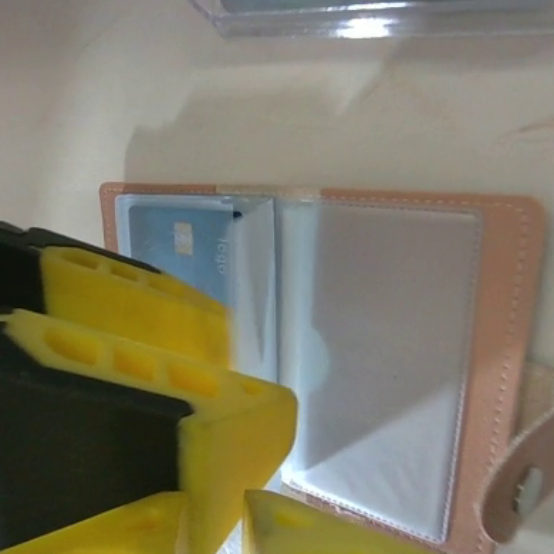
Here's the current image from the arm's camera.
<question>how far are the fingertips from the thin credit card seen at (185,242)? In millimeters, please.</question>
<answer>113 millimeters.</answer>
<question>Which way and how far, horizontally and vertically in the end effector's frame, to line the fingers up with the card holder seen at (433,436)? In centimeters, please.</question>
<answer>6.3 centimeters to the right / 3.0 centimeters down.</answer>
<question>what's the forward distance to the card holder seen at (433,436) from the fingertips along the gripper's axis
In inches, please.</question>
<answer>2.4 inches.</answer>
